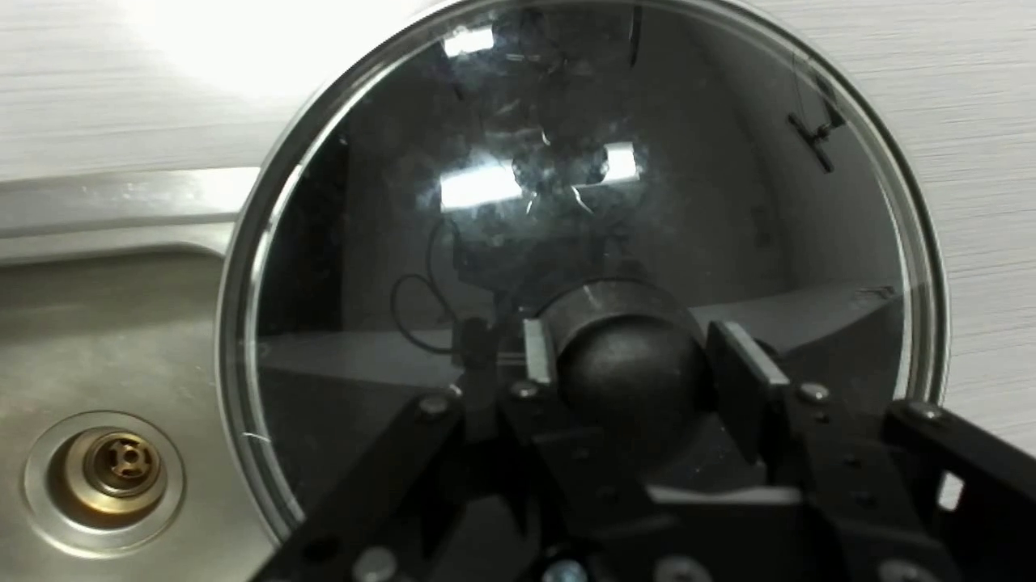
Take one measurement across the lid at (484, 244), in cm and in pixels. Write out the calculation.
Real size ≈ 23.8 cm
Edges: (222, 300), (902, 157)
Size in pixels = √((902 - 222)² + (300 - 157)²) = 695 px
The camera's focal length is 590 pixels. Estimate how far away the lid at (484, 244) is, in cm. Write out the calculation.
Distance from the camera = focal length · real size / size in pixels = 590 · 23.8 / 695 = 20.2 cm
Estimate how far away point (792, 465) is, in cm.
11.0
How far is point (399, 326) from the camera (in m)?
0.20
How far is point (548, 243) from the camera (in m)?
0.20
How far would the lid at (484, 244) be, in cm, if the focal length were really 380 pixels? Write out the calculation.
Distance from the camera = focal length · real size / size in pixels = 380 · 23.8 / 695 = 13.0 cm
